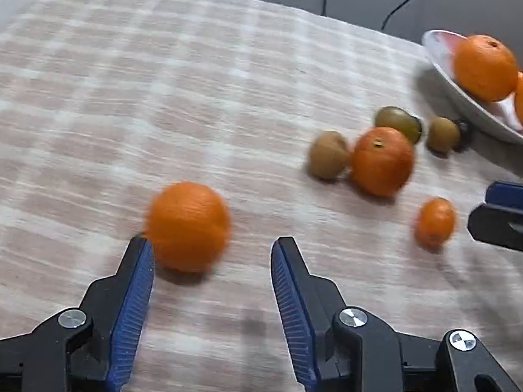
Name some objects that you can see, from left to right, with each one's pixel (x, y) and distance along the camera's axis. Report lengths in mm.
1. orange fruit: [188, 223], 141 mm
2. brown round fruit: [329, 155], 198 mm
3. orange fruit: [382, 161], 186 mm
4. green round fruit: [410, 126], 213 mm
5. orange fruit: [435, 223], 172 mm
6. brown round fruit: [444, 135], 233 mm
7. orange fruit: [483, 65], 269 mm

